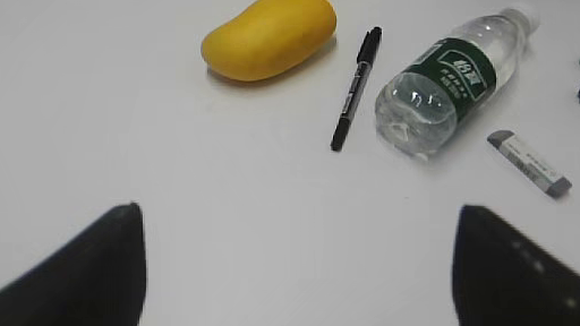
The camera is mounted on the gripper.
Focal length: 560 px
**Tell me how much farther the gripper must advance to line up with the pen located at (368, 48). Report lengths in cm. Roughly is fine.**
~37 cm

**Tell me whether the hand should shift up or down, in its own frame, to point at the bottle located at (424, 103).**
Down

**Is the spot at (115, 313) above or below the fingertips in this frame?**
Below

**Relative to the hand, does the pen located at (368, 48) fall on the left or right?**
Right

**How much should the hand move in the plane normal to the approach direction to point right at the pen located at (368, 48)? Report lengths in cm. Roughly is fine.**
7 cm right / 6 cm down

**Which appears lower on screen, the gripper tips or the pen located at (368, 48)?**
The gripper tips

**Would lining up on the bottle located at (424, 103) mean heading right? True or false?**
True

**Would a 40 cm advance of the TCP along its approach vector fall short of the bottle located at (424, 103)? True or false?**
False

